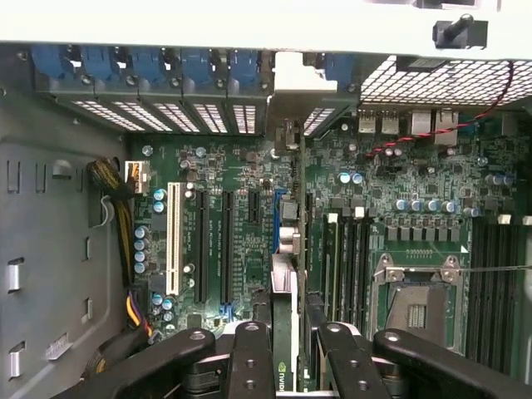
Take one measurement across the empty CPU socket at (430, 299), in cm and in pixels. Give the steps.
True span ~ 7.8 cm
Edge pixels: (372, 296), (463, 302)
Apparent span = sqrt((463 - 372)**2 + (302 - 296)**2) = 91 px
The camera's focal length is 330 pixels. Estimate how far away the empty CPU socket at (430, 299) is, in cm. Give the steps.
Depth = focal length * true span / apparent span = 330 * 7.8 / 91 = 28.3 cm
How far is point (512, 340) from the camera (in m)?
0.271
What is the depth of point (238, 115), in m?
0.189
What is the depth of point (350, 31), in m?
0.110
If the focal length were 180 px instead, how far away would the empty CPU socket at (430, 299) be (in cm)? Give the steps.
Depth = focal length * true span / apparent span = 180 * 7.8 / 91 = 15.4 cm
